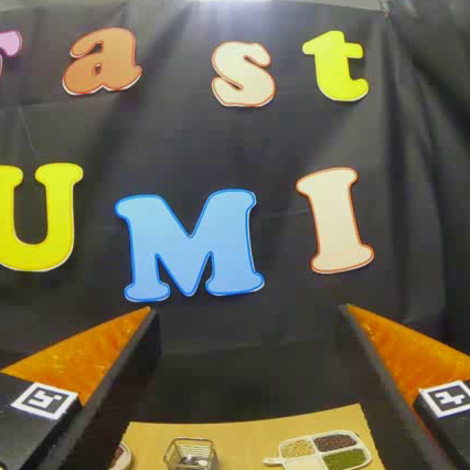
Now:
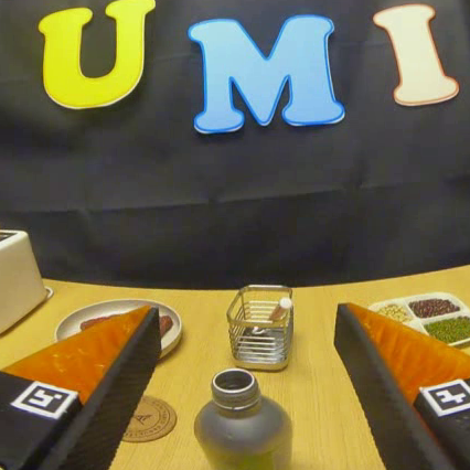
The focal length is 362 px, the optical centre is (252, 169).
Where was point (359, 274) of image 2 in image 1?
[275, 413]
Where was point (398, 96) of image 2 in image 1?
[315, 265]
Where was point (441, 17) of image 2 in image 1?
[363, 179]
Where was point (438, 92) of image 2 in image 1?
[354, 260]
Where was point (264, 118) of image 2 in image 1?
[188, 290]
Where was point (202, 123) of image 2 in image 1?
[132, 293]
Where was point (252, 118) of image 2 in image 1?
[177, 290]
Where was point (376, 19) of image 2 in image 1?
[299, 185]
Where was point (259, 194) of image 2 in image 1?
[187, 354]
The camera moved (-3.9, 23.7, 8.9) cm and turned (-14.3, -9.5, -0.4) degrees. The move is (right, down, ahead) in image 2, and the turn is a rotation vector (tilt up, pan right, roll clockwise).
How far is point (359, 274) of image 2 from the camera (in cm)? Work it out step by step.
Match in image 1: (275, 413)
Lens distortion: too large to triangulate
Depth ≈ 76.1 cm
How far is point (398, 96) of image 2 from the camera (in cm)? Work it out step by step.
Match in image 1: (315, 265)
Lens distortion: too large to triangulate
Depth ≈ 74.7 cm
